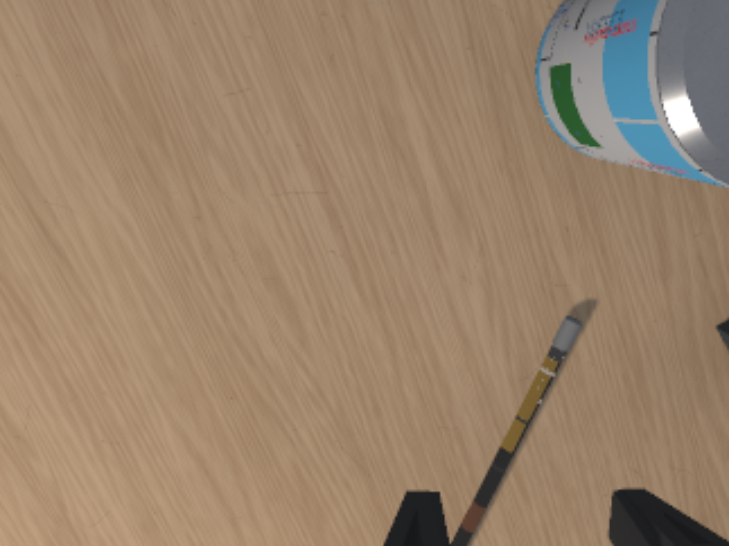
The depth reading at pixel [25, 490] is 0.295 m.
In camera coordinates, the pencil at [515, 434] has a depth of 0.283 m.
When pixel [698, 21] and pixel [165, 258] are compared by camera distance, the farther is pixel [165, 258].
